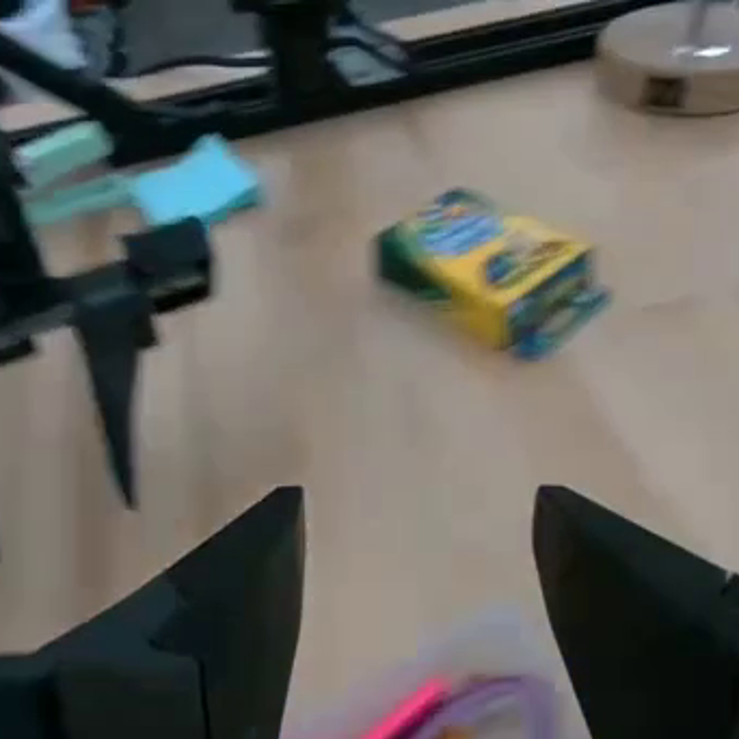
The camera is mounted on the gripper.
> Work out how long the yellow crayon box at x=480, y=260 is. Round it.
12 centimetres
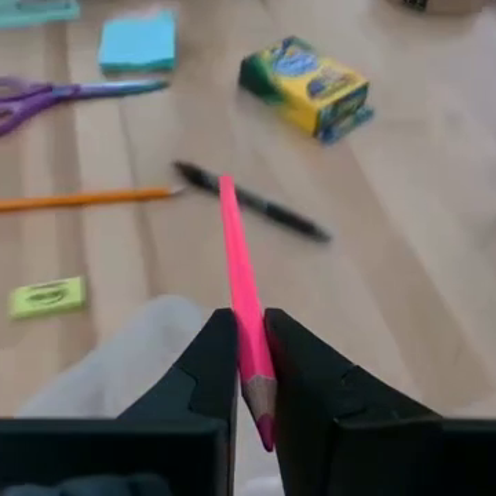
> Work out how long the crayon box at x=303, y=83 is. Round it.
12 centimetres
